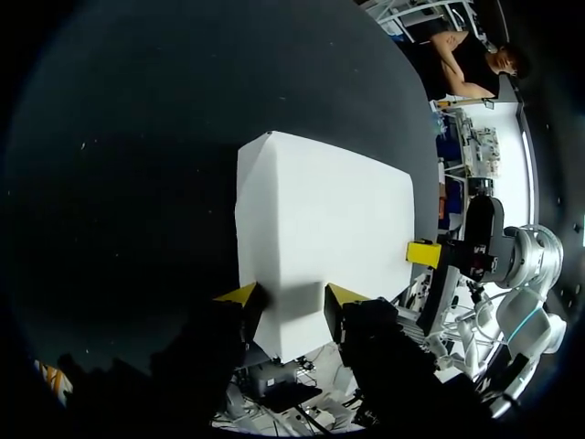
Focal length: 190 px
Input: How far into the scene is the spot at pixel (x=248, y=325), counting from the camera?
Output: ~7.5 centimeters
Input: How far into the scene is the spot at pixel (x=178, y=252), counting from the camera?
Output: ~10.3 centimeters
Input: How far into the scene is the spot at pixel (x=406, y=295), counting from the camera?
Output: ~157.7 centimeters
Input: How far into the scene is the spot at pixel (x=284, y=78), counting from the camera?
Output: ~14.1 centimeters
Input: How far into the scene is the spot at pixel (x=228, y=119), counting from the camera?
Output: ~11.7 centimeters
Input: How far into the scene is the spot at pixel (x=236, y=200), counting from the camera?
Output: ~12.5 centimeters
